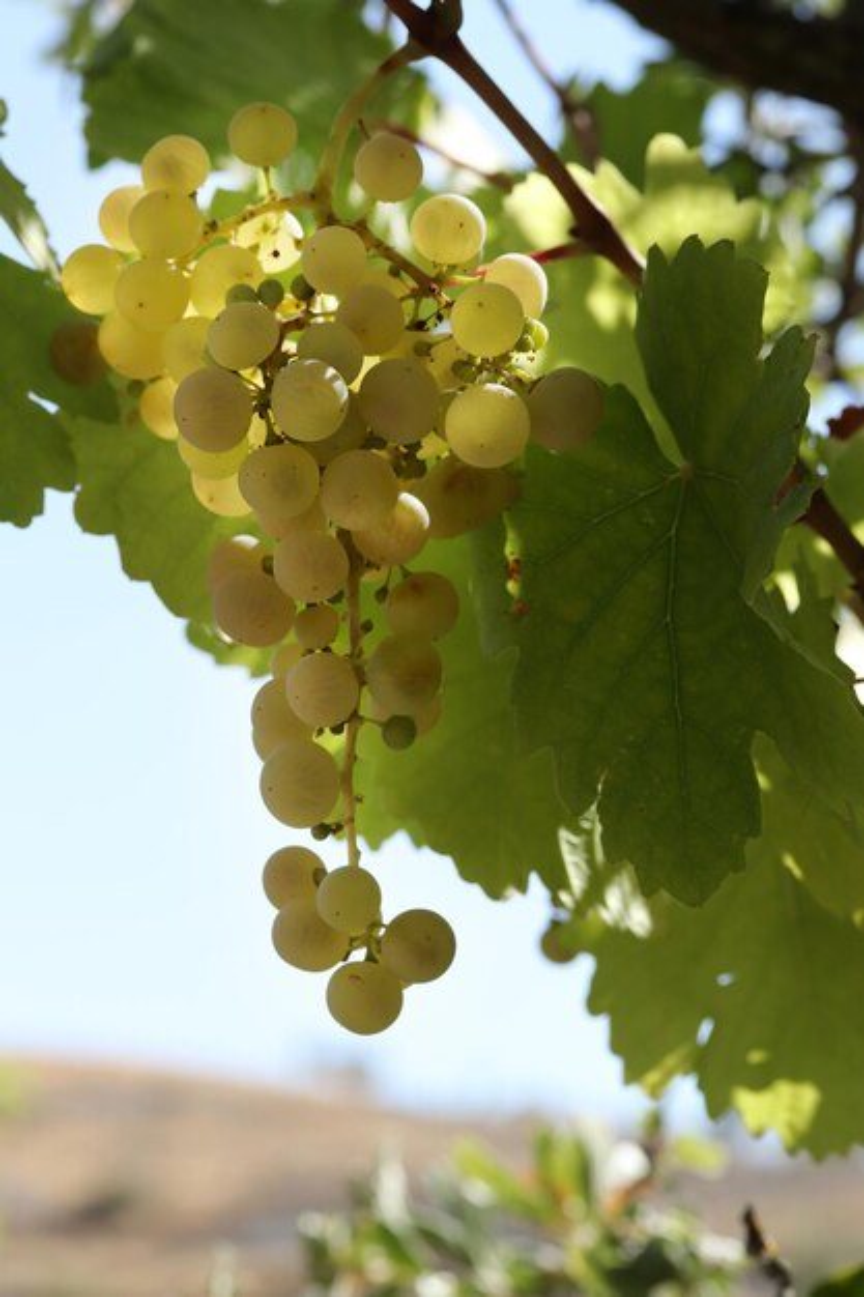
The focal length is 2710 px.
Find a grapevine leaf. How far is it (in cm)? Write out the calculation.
Location: (469, 769)
Endpoints: (432, 545), (490, 894)
Span in the image = sqrt((490 - 432)**2 + (894 - 545)**2) = 354 px
Physical span ~ 7.5 cm
Depth = focal length * physical span / span in the image = 2710 * 7.5 / 354 = 57.4 cm
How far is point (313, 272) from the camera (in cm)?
50.8
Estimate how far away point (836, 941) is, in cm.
60.8
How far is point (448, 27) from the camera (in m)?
0.532
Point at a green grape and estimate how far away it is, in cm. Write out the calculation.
Location: (301, 784)
Endpoints: (301, 738), (301, 827)
Span in the image = 827 - 738 = 89 px
Physical span ~ 1.6 cm
Depth = focal length * physical span / span in the image = 2710 * 1.6 / 89 = 48.7 cm
